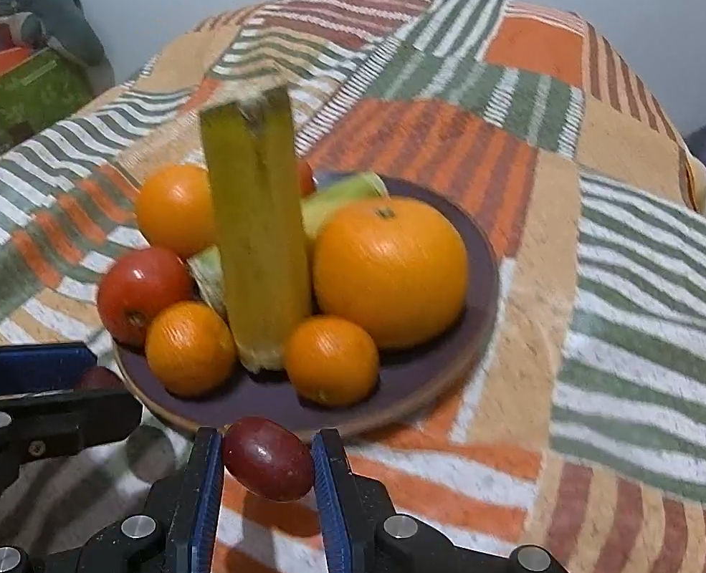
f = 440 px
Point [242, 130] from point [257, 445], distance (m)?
Best guess: 0.098 metres.
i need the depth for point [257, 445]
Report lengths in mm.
I'd estimate 107 millimetres.
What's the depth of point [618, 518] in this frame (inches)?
About 4.7 inches from the camera.
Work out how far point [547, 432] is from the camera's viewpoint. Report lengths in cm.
Point [547, 432] sits about 16.1 centimetres away.
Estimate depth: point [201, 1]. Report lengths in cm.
Looks like 114.8 centimetres.
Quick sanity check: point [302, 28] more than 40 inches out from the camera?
Nope
